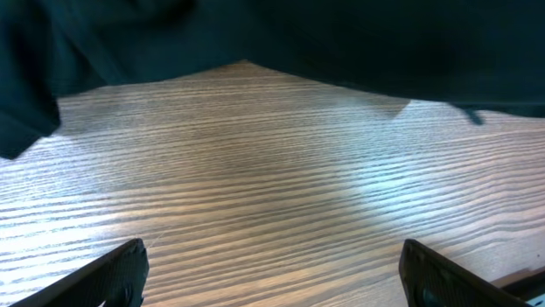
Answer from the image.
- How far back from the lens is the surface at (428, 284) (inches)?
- about 3.1 in
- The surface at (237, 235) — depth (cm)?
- about 21.8 cm
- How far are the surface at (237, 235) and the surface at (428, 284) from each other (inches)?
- about 6.2 in
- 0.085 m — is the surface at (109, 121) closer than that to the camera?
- no
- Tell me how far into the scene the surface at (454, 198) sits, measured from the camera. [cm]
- about 29.2 cm
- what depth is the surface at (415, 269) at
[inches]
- about 3.4 in
